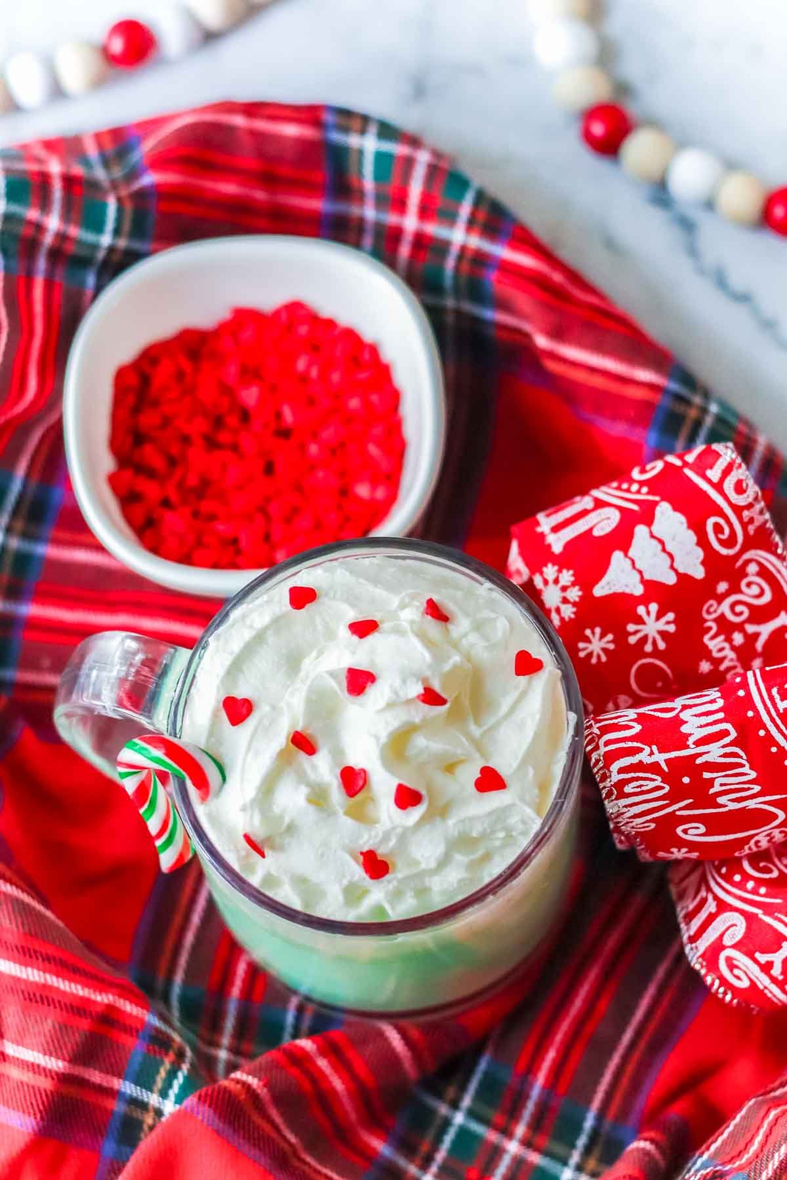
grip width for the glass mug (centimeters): 11.5
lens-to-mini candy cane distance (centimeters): 39.7
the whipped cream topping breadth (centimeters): 7.6
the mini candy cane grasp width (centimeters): 2.7
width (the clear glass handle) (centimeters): 3.0
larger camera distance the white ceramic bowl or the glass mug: white ceramic bowl
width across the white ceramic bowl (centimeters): 8.7
